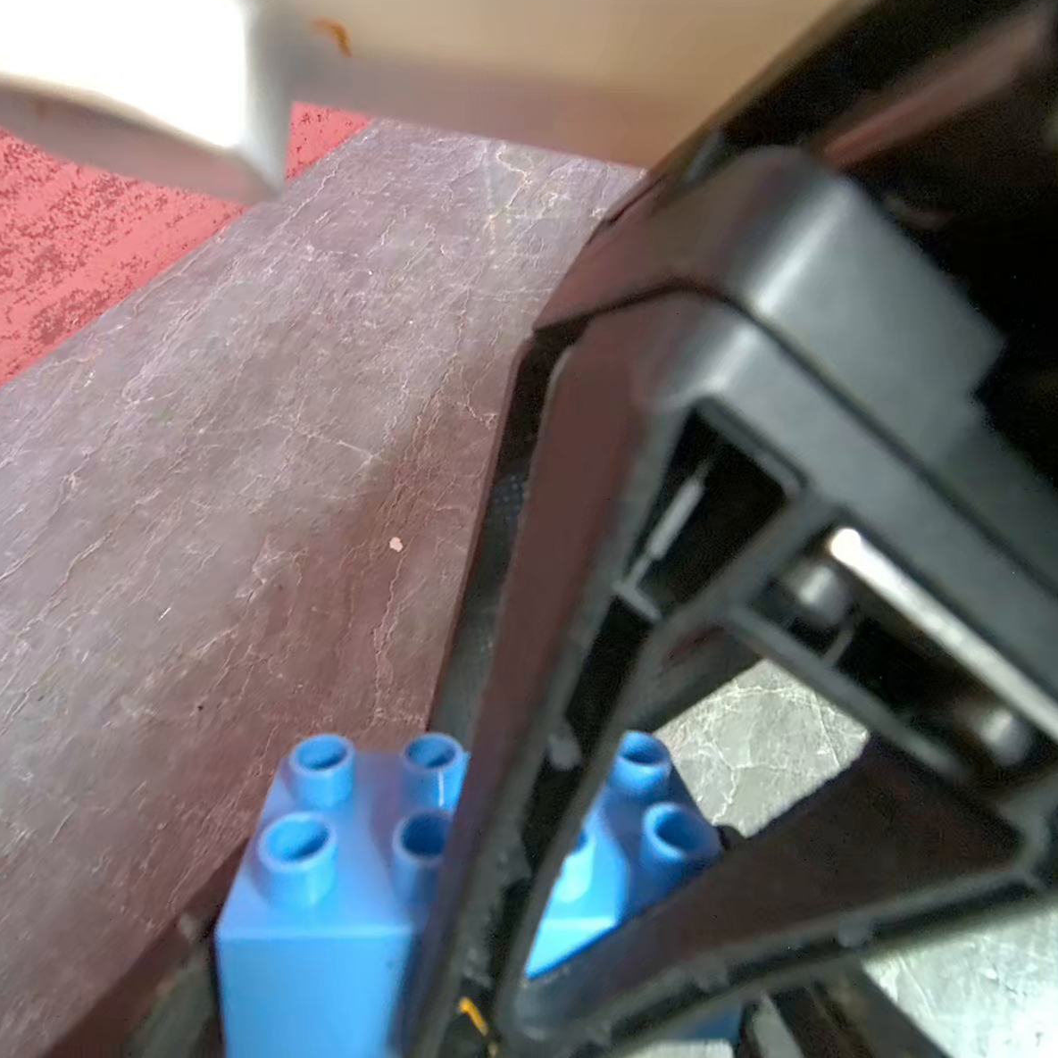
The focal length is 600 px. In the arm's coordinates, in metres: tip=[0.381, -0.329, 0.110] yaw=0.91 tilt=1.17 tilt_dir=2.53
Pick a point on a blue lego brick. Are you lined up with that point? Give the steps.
Blue lego brick: at (326, 911)
Spot straight below the gripper: (529, 947)
Gap right in the picture ≈ -0.016 m
Gap up in the picture ≈ -0.011 m (measured parallel to the ground, though from here the point appears above the landing spot)
Picture right, in the arm's axes = (cos(yaw), sin(yaw)) = (cos(0.91), sin(0.91)) = (0.614, 0.790)
Picture up, in the arm's axes = (-sin(yaw), cos(yaw)) = (-0.790, 0.614)
Move = gap right × picture right + gap up × picture up = -0.016 × (0.614, 0.790) + (-0.011) × (-0.790, 0.614) = (-0.001, -0.019) m
New position = tip + move = (0.381, -0.329) + (-0.001, -0.019) = (0.380, -0.348) m
Length of the move = √((-0.001)² + (-0.019)²) = 0.019 m
Lined up (within 0.02 m)? 0.019 < 0.02, so yes
